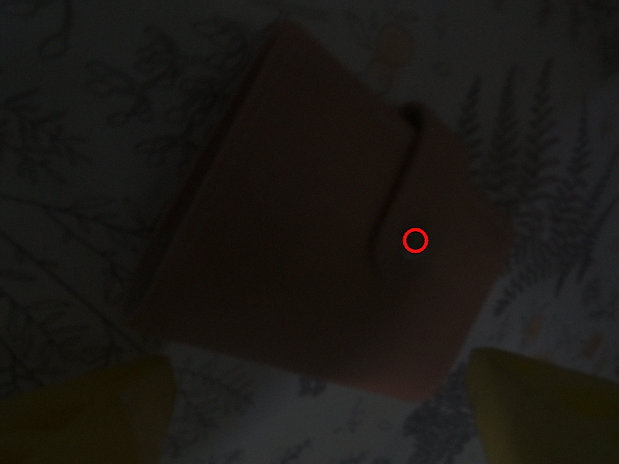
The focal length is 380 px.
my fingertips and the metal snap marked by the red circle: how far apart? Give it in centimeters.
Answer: 4.1 cm
